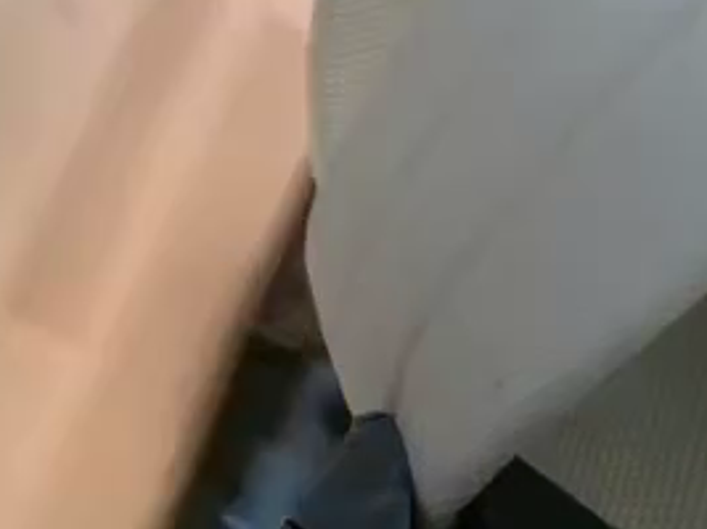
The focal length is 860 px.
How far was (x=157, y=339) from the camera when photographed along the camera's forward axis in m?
0.36

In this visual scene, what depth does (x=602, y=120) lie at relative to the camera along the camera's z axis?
0.09 m

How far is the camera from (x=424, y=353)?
10.2cm

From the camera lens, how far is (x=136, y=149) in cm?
37.2

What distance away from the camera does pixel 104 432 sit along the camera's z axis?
1.134 ft

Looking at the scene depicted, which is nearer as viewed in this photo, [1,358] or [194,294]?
[1,358]

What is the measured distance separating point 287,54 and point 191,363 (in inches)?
6.22

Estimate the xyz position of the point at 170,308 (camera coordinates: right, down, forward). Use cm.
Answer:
(-8.0, 1.9, 36.8)

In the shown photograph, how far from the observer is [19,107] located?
1.146 feet

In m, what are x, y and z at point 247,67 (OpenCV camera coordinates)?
(-0.051, -0.093, 0.406)

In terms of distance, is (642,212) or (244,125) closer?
(642,212)

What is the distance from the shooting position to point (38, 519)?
0.33m

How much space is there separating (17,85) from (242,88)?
102 mm

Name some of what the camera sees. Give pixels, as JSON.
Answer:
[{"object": "pale strap", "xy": [623, 133]}]

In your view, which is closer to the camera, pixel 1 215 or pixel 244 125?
pixel 1 215

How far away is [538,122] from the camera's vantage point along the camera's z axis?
0.323 ft

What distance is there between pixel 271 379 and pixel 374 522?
296 mm

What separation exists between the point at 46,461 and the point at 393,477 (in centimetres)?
28.5
